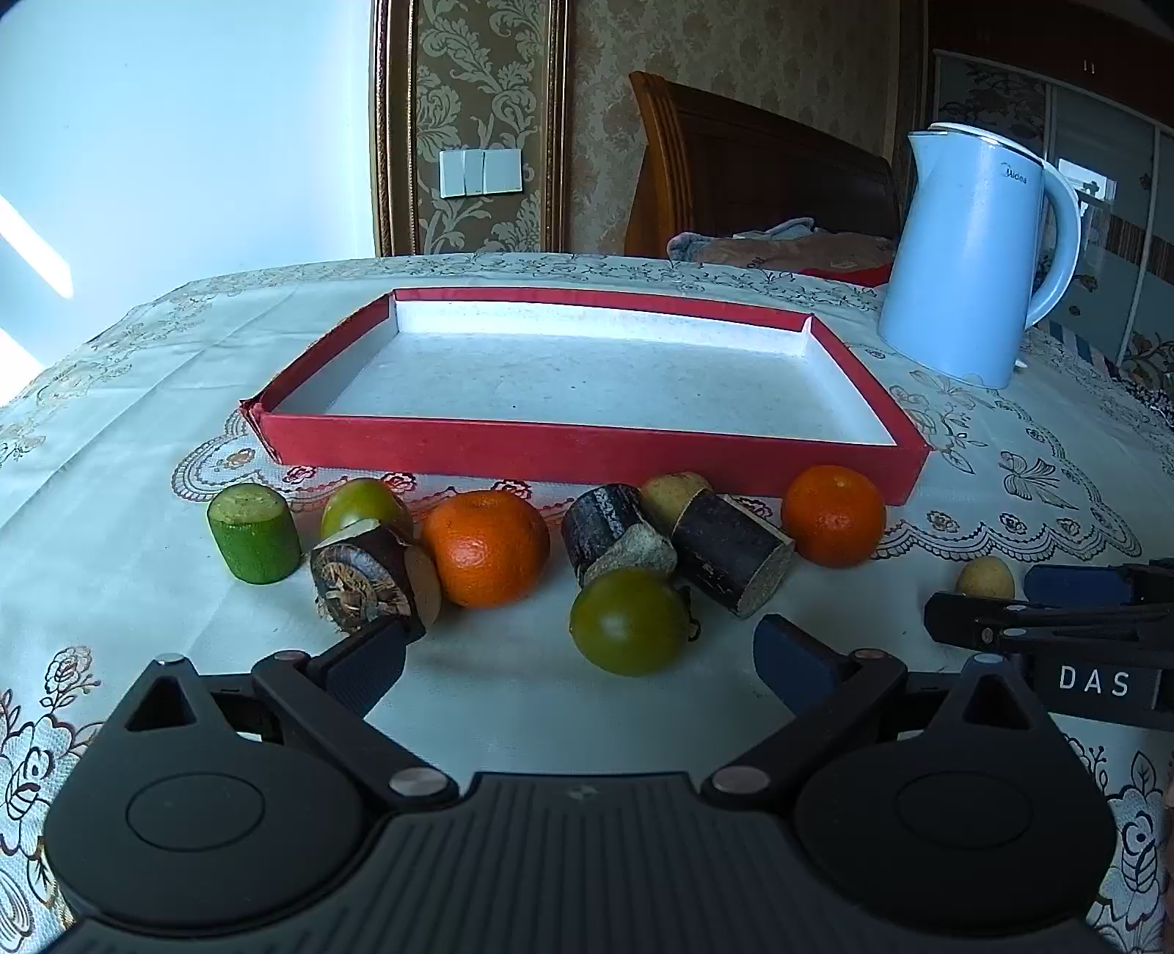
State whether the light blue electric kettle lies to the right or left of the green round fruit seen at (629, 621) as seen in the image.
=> right
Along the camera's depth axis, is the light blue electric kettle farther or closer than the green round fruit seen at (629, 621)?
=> farther
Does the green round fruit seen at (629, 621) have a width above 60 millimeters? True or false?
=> False
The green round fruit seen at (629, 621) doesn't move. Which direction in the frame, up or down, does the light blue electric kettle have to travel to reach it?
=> down
